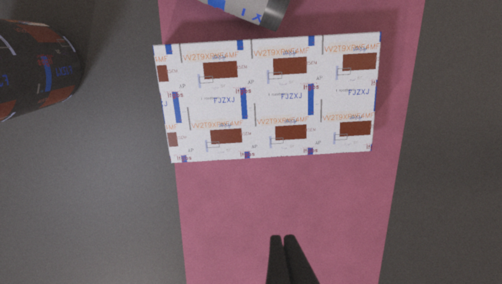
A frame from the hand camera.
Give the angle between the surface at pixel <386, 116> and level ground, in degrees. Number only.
0

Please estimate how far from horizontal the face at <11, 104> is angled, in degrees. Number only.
90

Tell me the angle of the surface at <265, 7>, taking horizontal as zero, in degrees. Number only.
33

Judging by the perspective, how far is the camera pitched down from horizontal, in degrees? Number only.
71

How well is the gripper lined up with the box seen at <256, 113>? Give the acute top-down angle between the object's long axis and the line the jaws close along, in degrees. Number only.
2

